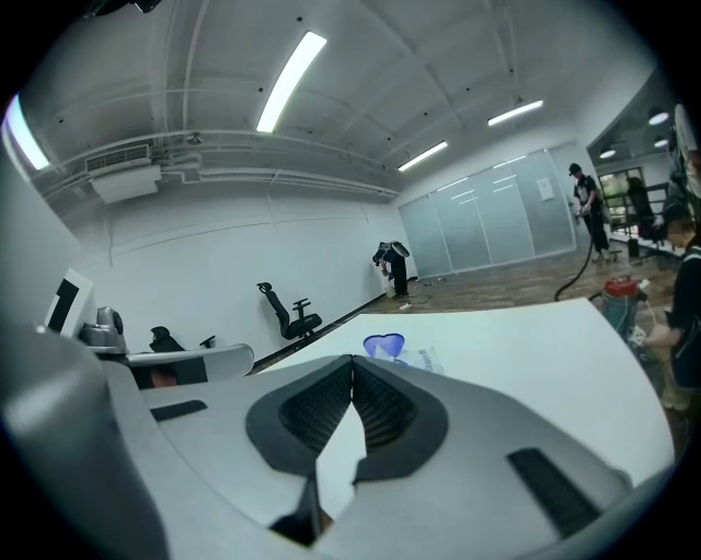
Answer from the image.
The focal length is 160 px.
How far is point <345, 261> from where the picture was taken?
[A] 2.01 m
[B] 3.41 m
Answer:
[B] 3.41 m
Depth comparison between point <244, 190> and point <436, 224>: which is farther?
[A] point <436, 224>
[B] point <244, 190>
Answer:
[A] point <436, 224>
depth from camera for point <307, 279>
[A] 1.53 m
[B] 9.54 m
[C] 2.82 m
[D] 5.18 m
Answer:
[C] 2.82 m
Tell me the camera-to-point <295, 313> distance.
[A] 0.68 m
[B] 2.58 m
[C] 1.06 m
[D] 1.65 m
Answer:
[B] 2.58 m
